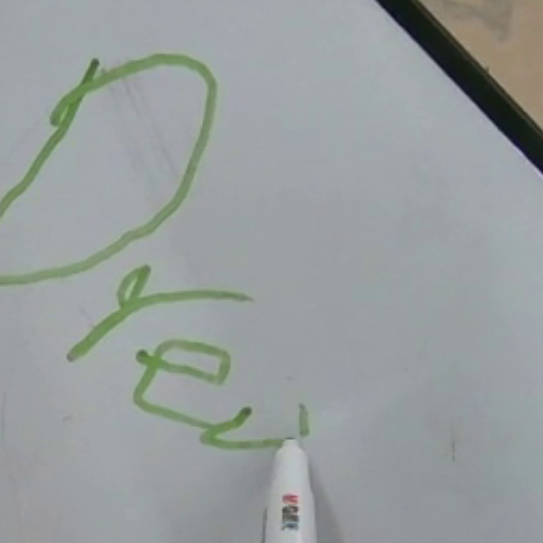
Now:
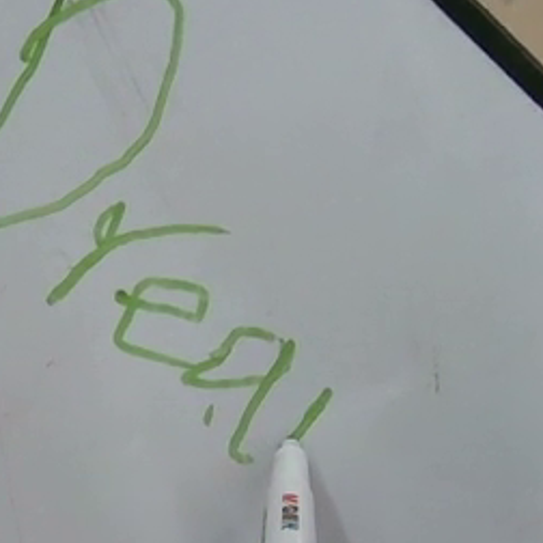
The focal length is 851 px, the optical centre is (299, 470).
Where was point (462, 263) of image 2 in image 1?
[482, 339]
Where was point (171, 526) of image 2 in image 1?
out of view
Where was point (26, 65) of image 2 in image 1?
[56, 129]
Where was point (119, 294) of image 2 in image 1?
[140, 354]
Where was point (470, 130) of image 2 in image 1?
[495, 213]
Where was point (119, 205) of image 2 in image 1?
[144, 268]
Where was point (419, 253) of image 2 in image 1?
[440, 328]
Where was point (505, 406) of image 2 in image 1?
[519, 476]
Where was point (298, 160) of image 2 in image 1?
[324, 234]
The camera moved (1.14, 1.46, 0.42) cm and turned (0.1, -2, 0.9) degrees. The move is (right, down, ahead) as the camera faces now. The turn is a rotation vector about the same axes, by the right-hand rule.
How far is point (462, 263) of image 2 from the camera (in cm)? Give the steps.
In image 1: (482, 339)
Lens distortion: small
With the camera's turn undone = (482, 339) rotated by (-0.1, 2, -0.9) degrees = (511, 336)
Disparity in y = 336 − 263 = 73 px
Pixels from centre = 336 − 470 = -134 px
Depth = (focal length × move down − pixels from centre × move ahead) / disparity = (851 × 1.46 − (-134) × 0.42) / 73 = (1242.46 − (-56.28)) / 73 = 1298.74 / 73 = 17.8 cm
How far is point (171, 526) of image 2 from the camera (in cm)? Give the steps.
In image 1: out of view, so can't triangulate
Depth ≈ 21.4 cm
